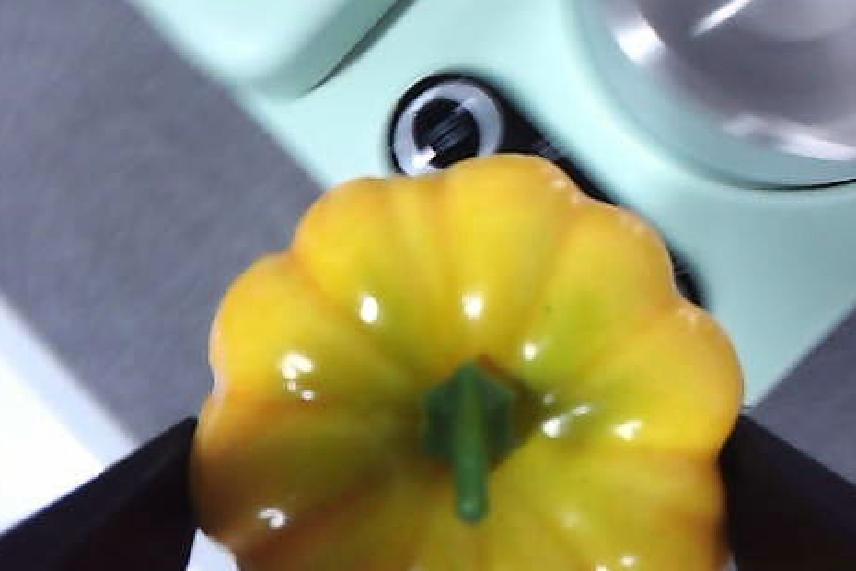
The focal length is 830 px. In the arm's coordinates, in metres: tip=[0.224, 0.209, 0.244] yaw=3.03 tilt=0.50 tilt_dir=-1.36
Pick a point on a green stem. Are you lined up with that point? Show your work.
Green stem: at (472, 437)
Going straight down, the gripper lands at: (465, 443)
Offset right in the image ≈ 0.005 m
Offset up in the image ≈ 0.004 m
Image right, in the arm's axes = (cos(yaw), sin(yaw)) = (cos(3.03), sin(3.03)) = (-0.994, 0.111)
Image up, in the arm's axes = (-sin(yaw), cos(yaw)) = (-0.111, -0.994)
Move = offset right · image right + offset up · image up = 0.005 · (-0.994, 0.111) + 0.004 · (-0.111, -0.994) = (-0.005, -0.003) m
New position = tip + move = (0.224, 0.209) + (-0.005, -0.003) = (0.219, 0.206) m
Length of the move = √((-0.005)² + (-0.003)²) = 0.006 m
Lined up (within 0.02 m)? 0.006 < 0.02, so yes
